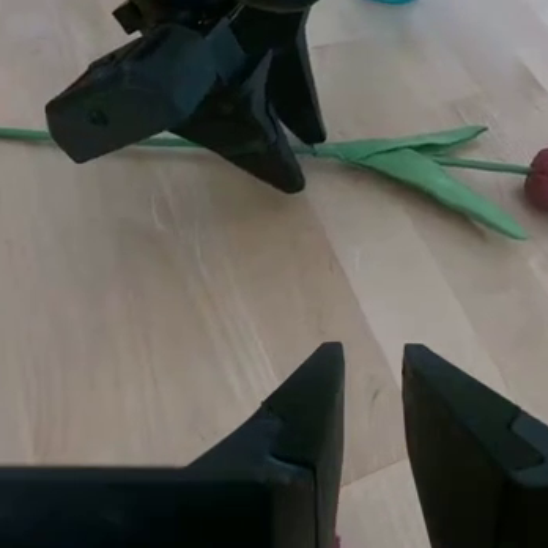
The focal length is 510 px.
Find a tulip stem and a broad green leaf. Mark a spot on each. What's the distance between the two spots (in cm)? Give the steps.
Tulip stem: at (8, 134), depth ≈ 25.3 cm
Broad green leaf: at (405, 166), depth ≈ 26.7 cm
Difference across the image ≈ 20.1 cm
Depth difference = 26.7 − 25.3 = 1.4 cm
Distance = √(difference across the image² + depth difference²) = √(20.1² + 1.4²) = 20.1 cm
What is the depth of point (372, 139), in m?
0.29
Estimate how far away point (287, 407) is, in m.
0.07
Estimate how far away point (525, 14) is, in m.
0.38
